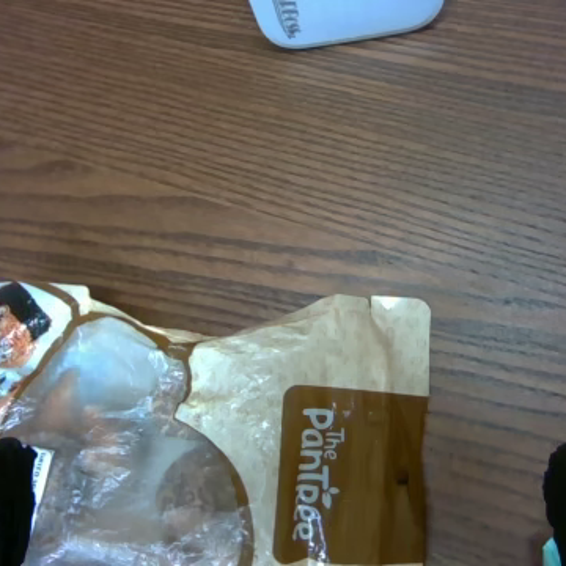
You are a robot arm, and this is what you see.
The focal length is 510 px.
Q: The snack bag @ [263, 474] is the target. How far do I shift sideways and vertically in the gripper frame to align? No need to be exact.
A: Left: 2 cm, then down: 8 cm
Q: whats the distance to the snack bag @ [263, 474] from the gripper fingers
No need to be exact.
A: Approximately 12 cm
